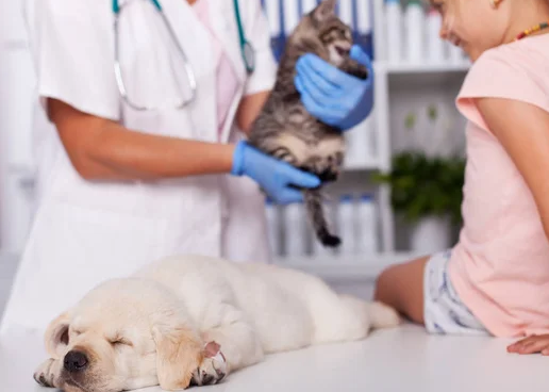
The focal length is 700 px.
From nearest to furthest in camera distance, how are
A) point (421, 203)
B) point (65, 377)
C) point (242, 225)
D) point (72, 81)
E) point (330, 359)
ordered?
point (65, 377), point (330, 359), point (72, 81), point (242, 225), point (421, 203)

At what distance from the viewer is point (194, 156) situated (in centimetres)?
116

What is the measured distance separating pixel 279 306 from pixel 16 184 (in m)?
1.93

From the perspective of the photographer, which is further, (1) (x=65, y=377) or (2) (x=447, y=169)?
(2) (x=447, y=169)

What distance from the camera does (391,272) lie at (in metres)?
1.38

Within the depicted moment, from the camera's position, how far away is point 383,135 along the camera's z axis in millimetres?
2463

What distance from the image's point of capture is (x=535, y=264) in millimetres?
1067

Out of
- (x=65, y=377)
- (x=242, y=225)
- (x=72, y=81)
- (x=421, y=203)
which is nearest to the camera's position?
(x=65, y=377)

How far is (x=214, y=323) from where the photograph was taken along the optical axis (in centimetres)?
83

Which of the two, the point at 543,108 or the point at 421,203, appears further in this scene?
the point at 421,203

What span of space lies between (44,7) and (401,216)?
1.67m

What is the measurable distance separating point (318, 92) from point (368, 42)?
1.39m

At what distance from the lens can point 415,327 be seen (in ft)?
3.85

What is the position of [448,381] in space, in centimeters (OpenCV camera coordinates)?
(18, 19, 72)

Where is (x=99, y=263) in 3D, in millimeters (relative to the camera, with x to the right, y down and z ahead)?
(-303, 117, 1207)

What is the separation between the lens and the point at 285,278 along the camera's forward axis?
105 cm

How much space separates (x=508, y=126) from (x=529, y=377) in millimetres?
378

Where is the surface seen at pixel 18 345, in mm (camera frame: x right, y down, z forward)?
(-378, 221, 1032)

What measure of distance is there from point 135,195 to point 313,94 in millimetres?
363

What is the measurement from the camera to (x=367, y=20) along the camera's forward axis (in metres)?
2.45

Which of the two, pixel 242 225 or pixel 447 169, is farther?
pixel 447 169

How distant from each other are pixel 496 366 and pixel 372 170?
74.6 inches

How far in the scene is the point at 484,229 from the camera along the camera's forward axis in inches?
43.5
